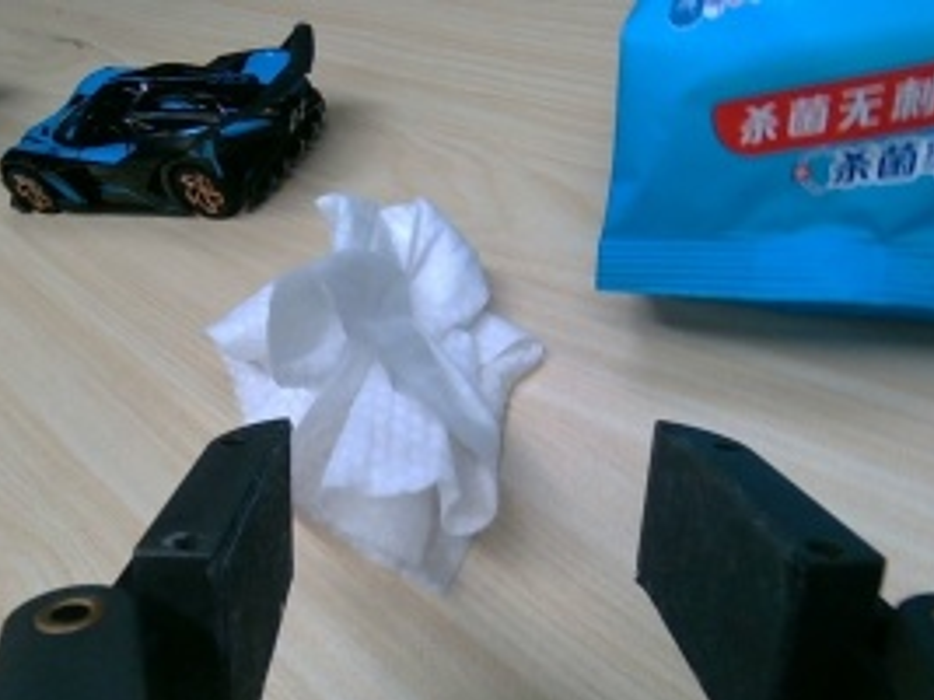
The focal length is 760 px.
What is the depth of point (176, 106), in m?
0.263
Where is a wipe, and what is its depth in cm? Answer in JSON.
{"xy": [372, 355], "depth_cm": 15.1}
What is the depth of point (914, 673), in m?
0.060
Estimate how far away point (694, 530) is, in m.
0.088
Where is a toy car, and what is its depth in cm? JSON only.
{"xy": [176, 138], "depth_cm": 25.3}
